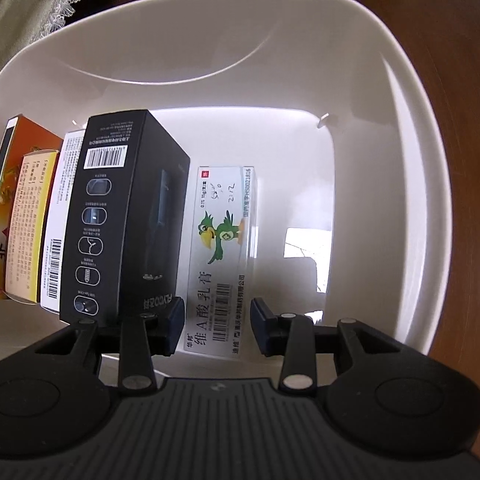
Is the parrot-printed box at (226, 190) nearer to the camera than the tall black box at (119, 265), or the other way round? tall black box
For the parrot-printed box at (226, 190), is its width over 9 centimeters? no
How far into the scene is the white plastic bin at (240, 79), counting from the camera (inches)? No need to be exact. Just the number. 7
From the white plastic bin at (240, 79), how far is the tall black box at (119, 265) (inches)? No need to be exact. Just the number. 6
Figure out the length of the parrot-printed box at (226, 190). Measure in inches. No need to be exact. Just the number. 6
